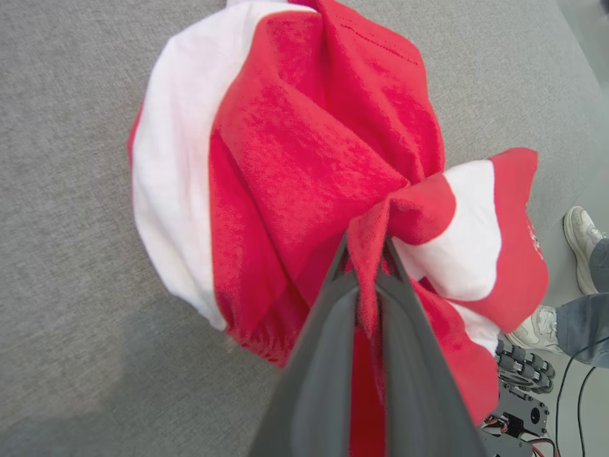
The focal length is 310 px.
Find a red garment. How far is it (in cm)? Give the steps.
Pixel: (264, 160)
Opposite edges: (162, 52), (494, 347)
Size in pixels = sqrt((494 - 162)**2 + (347 - 52)**2) = 444 px
True size ~ 18.7 cm
Depth = focal length * true size / size in pixels = 310 * 18.7 / 444 = 13.1 cm
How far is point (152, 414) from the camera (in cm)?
12.2
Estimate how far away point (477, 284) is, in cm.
12.2
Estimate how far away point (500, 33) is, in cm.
30.8
